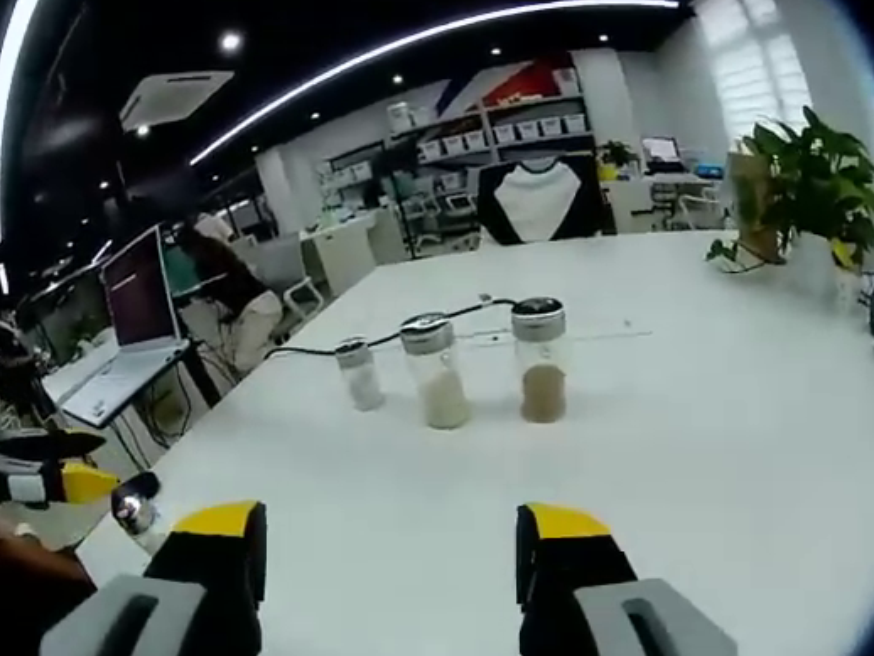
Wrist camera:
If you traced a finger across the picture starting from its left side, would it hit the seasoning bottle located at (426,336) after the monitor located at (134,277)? Yes
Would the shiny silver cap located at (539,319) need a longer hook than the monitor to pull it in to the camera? No
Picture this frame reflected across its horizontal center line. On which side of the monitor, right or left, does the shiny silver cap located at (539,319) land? Right
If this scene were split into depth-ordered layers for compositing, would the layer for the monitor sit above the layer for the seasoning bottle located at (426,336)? No
